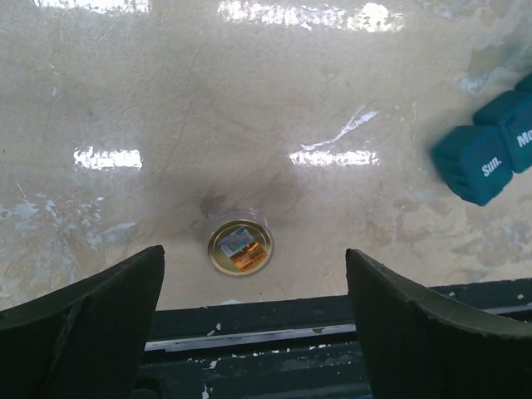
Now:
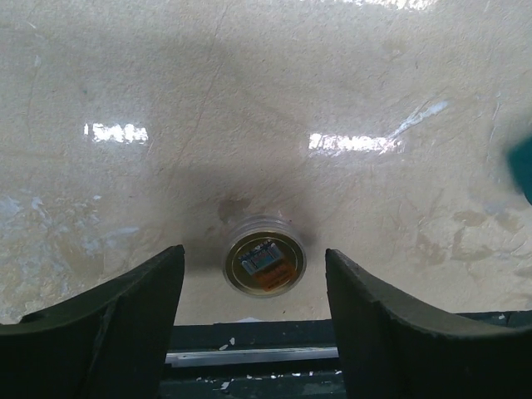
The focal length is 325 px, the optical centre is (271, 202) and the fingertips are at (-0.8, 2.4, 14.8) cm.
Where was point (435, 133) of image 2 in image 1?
[369, 136]
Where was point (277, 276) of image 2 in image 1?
[250, 257]
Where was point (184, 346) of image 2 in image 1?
[176, 333]
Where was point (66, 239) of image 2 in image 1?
[73, 236]
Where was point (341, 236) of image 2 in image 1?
[303, 223]
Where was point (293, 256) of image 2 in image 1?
[262, 240]
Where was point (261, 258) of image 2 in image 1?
[236, 242]
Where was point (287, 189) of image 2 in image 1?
[255, 186]
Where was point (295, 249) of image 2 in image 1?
[264, 234]
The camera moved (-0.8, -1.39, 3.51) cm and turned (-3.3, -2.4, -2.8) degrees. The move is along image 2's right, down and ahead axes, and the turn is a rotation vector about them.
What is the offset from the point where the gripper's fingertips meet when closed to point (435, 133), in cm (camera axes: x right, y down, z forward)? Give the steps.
Same point in image 1: (369, 136)
Lens distortion: small
Corrected for the turn = (369, 136) rotated by (3.3, 2.4, 2.8) degrees = (389, 121)
Shift in x = 389 − 435 = -46 px
Pixels from centre = 389 − 271 = 118 px
Depth = (focal length × move right − pixels from centre × move ahead) / shift = (325 × (-0.8) − 118 × 3.51) / (-46) = (-260 − 414.18) / (-46) = -674.18 / (-46) = 14.7 cm
Right of the camera = (x − centre x) × depth / focal length = (435 − 271) × 14.7 / 325 = 7.4 cm
Down from the camera = (y − centre y) × depth / focal length = (133 − 202) × 14.7 / 325 = -3.1 cm
From the fingertips = (right, down, depth) − fingertips = (7.4, -3.1, 14.7) − (-0.8, 2.4, 14.8) = (8.2, -5.5, -0.1) cm
Between the fingers? no
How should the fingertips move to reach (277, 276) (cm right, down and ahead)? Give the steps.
Same point in image 1: (250, 257)
Lens distortion: small
Corrected for the turn = (250, 257) rotated by (3.3, 2.4, 2.8) degrees = (262, 237)
Shift in y = 237 − 276 = -39 px
Pixels from centre = 237 − 202 = 35 px
Depth = (focal length × move down − pixels from centre × move ahead) / shift = (325 × (-1.39) − 35 × 3.51) / (-39) = (-451.75 − 122.85) / (-39) = -574.6 / (-39) = 14.7 cm
Right of the camera = (x − centre x) × depth / focal length = (277 − 271) × 14.7 / 325 = 0.3 cm
Down from the camera = (y − centre y) × depth / focal length = (276 − 202) × 14.7 / 325 = 3.3 cm
From the fingertips = (right, down, depth) − fingertips = (0.3, 3.3, 14.7) − (-0.8, 2.4, 14.8) = (1.1, 0.9, -0.1) cm
Between the fingers? yes
